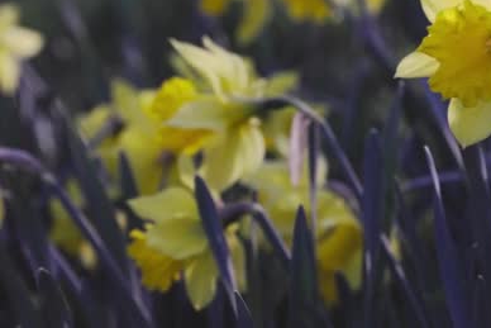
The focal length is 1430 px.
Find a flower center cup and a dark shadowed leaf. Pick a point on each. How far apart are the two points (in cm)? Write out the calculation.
Flower center cup: at (473, 53), depth ≈ 62.4 cm
Dark shadowed leaf: at (215, 238), depth ≈ 65.9 cm
Offset across the image ≈ 14.3 cm
Depth offset = 65.9 − 62.4 = 3.5 cm
Total distance = √(offset across the image² + depth offset²) = √(14.3² + 3.5²) = 14.7 cm
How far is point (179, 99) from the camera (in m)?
0.730
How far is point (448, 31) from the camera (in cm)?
60.8
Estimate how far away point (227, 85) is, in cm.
74.4
